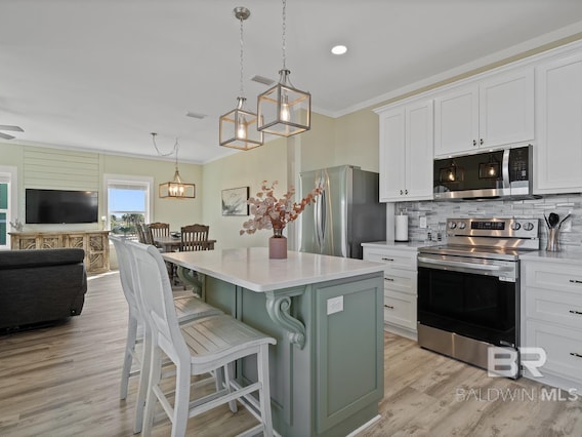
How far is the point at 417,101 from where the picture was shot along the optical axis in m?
3.36

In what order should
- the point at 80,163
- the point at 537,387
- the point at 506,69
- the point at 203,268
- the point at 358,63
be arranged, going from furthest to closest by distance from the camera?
the point at 80,163 > the point at 358,63 > the point at 506,69 > the point at 537,387 > the point at 203,268

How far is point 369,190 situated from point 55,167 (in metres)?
6.51

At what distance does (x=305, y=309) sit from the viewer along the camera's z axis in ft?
5.28

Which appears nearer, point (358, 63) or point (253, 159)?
point (358, 63)

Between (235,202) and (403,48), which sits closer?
(403,48)

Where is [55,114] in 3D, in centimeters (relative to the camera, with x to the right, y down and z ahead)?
(-346, -153, 485)

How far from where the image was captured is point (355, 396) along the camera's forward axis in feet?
5.88

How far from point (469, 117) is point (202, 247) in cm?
411

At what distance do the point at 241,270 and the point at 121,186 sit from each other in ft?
22.8

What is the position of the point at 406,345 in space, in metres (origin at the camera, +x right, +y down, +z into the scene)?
(1.08, 1.18, 3.03)

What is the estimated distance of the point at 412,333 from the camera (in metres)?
3.14

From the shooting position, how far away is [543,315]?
7.46ft

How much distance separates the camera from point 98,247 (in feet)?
22.4

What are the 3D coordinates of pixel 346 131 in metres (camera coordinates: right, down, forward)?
(0.79, -1.22, 4.57)

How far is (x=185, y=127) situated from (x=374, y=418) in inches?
200

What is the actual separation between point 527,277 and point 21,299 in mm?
4518

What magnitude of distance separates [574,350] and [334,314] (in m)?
1.78

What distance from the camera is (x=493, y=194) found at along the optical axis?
8.98 ft

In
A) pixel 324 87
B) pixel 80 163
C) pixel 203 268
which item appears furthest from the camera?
pixel 80 163

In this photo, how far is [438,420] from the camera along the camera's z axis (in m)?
1.91

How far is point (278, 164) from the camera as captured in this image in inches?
226

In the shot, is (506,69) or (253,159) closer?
(506,69)
